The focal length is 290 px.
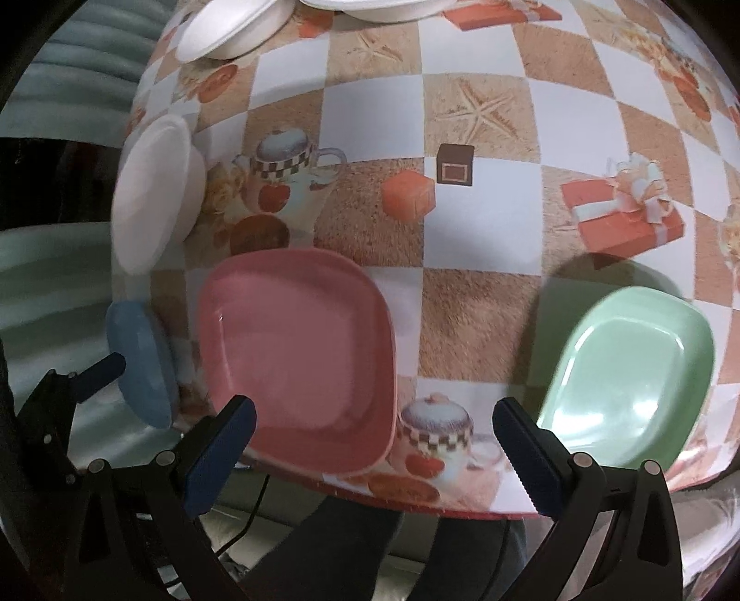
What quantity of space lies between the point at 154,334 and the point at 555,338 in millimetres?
340

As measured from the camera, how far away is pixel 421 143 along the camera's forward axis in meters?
0.15

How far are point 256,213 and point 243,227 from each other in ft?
0.05

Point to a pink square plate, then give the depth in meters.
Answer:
(300, 356), 0.198 meters

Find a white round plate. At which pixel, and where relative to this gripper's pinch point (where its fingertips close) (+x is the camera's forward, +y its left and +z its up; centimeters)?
[153,194], offset (9.8, 24.5, 17.1)

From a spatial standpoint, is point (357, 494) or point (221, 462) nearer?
point (221, 462)

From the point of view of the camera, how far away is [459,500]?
0.586 feet

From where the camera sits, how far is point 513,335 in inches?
5.91

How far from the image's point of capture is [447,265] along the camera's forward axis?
156 millimetres

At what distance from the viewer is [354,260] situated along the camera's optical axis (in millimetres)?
172

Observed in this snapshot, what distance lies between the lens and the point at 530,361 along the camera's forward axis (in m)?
0.15

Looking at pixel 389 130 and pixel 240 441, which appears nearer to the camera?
pixel 240 441

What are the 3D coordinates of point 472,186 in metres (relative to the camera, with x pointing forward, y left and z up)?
(0.143, -0.057, 0.073)

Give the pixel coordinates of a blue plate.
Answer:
(144,365)

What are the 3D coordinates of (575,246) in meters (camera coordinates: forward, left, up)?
(0.129, -0.116, 0.039)

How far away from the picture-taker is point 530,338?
0.482 ft

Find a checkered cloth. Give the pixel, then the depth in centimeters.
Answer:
[480, 315], 15.5 centimeters

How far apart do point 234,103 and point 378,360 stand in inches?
9.88

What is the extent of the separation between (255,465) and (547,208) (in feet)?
1.06

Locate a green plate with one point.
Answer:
(633, 374)

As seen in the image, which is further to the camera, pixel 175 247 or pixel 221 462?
pixel 175 247

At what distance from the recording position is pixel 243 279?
20.1 centimetres
